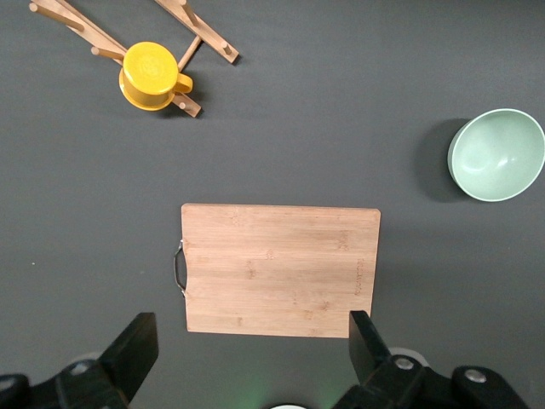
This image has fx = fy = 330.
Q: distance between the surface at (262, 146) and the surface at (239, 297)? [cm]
Just about 26.5 cm.
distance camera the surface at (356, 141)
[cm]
I'd say 52.7 cm.
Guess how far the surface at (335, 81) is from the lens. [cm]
I'd say 50.7 cm.
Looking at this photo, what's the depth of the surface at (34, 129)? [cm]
Roughly 53.7 cm from the viewpoint.
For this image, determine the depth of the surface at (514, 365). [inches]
It's 24.0 in away.
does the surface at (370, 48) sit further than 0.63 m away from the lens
No
